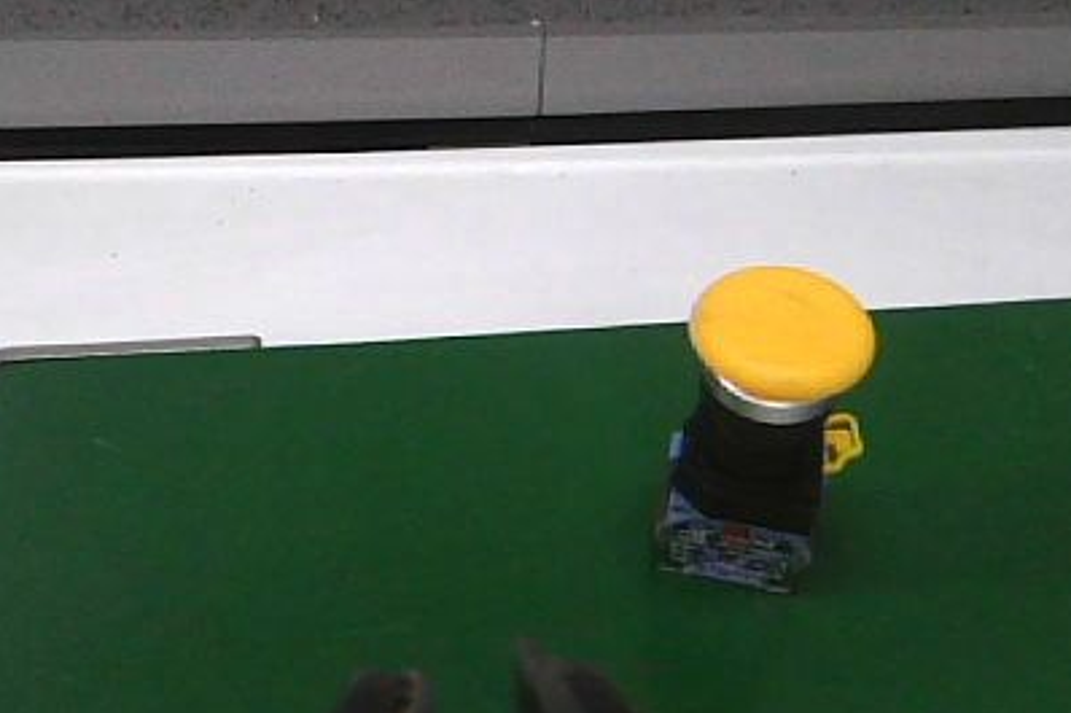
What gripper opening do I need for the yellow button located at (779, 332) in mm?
38 millimeters.
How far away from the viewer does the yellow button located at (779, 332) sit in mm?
279 millimeters.
